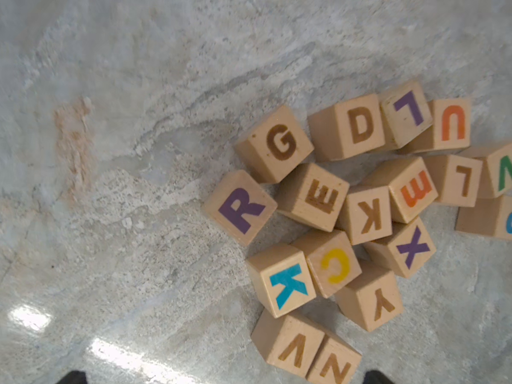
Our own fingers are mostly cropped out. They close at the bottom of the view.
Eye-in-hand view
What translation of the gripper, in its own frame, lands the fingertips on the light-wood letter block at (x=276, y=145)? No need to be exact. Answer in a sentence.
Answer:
The hand-frame displacement from the fingertips to the light-wood letter block at (x=276, y=145) is 3 centimeters to the right, 5 centimeters up and 10 centimeters forward.
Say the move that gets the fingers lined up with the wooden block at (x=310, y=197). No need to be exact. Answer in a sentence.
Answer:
For a straight-on approach to the wooden block at (x=310, y=197), shift the end effector 5 centimeters to the right and 2 centimeters up.
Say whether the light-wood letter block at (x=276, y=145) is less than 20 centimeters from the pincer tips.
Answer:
Yes.
